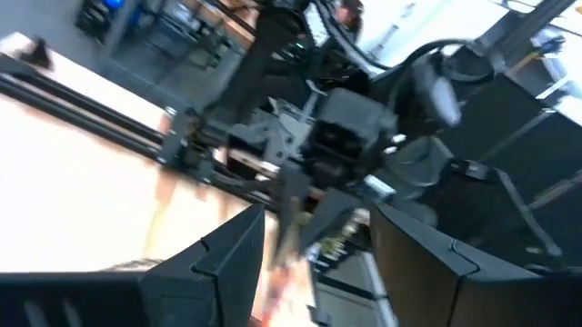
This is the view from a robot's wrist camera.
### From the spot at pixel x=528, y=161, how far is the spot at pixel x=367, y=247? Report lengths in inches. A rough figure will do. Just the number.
71

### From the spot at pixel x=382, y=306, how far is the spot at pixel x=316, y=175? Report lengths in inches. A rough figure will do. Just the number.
94

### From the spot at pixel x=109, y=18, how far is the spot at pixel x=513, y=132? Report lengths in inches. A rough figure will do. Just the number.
117

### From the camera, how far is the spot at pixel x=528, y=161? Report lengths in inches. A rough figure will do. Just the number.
80

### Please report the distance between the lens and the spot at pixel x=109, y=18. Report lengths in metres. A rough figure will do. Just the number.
2.01

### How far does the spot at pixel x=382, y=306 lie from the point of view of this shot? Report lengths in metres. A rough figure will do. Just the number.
2.28

